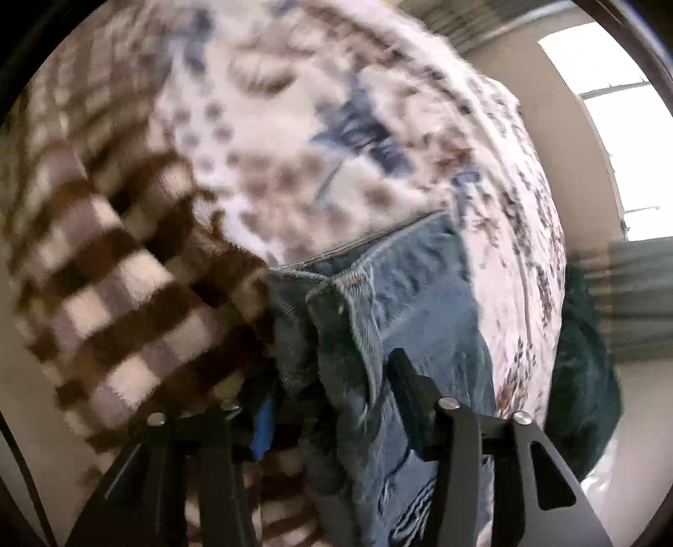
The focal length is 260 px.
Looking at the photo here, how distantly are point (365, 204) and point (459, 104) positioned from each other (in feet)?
1.106

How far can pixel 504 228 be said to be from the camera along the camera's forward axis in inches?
13.18

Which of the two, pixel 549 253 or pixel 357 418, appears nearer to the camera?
pixel 357 418

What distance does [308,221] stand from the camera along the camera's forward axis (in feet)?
0.479

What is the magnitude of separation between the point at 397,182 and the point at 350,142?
0.167ft

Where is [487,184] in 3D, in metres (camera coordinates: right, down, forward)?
(0.223, -0.150, 0.317)

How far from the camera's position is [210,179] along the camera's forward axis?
0.371 feet

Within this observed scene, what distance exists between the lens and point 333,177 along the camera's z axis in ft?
0.521

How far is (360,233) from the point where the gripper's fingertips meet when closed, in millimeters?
79

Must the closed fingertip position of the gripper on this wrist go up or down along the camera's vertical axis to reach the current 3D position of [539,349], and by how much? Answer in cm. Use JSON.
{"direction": "down", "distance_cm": 11.7}

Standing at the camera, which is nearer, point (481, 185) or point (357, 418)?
point (357, 418)

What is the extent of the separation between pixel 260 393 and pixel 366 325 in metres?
0.051

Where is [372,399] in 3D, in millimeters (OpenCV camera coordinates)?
(15, 51, 106)

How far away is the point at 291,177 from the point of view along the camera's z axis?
14.1 centimetres

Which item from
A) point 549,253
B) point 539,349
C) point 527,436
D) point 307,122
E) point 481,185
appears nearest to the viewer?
point 527,436

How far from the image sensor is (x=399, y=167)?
0.199m

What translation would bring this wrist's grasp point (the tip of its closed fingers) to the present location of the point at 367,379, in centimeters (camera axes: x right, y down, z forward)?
(1.3, 0.5, -2.7)

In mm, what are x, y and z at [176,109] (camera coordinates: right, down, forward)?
(-92, -100, 99)

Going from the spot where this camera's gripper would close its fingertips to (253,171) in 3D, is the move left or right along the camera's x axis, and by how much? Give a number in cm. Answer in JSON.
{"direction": "left", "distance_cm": 4.6}

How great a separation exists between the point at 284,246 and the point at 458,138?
0.298m

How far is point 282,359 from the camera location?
104 mm

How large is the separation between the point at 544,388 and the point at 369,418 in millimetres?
786

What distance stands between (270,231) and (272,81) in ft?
0.380

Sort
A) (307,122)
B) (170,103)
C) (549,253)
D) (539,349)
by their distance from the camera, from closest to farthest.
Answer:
(170,103), (307,122), (539,349), (549,253)

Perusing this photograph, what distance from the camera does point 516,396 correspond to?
1.146 ft

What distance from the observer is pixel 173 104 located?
0.098 meters

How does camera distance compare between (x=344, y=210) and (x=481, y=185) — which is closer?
(x=344, y=210)
